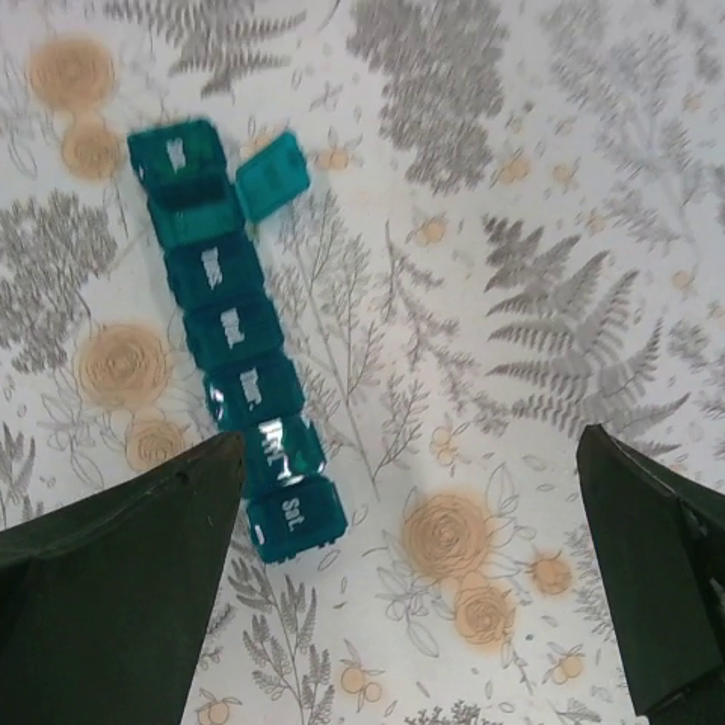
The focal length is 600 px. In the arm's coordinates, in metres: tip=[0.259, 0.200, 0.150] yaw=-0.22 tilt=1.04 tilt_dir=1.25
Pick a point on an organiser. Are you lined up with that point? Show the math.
Organiser: pixel (200, 212)
Spot straight below the gripper: (363, 453)
Gap right in the image ≈ -0.078 m
Gap up in the image ≈ 0.107 m
Image right, in the arm's axes = (cos(yaw), sin(yaw)) = (cos(-0.22), sin(-0.22)) = (0.976, -0.218)
Image up, in the arm's axes = (-sin(yaw), cos(yaw)) = (0.218, 0.976)
Move = gap right × image right + gap up × image up = -0.078 × (0.976, -0.218) + 0.107 × (0.218, 0.976) = (-0.053, 0.121) m
Goal = tip + move = (0.259, 0.200) + (-0.053, 0.121) = (0.206, 0.321) m
Length of the move = √((-0.053)² + 0.121²) = 0.132 m
Lined up (within 0.02 m)? 0.132 ≥ 0.02, so no
